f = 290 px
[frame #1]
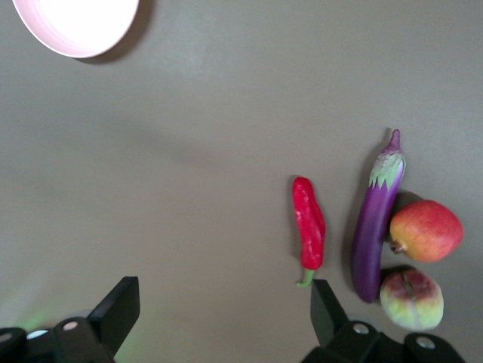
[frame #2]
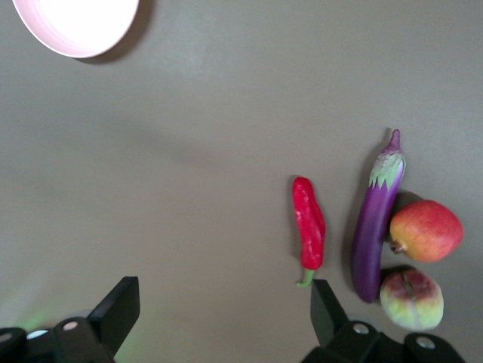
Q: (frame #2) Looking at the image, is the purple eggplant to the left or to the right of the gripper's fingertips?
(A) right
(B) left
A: A
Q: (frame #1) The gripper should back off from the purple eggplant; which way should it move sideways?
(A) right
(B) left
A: B
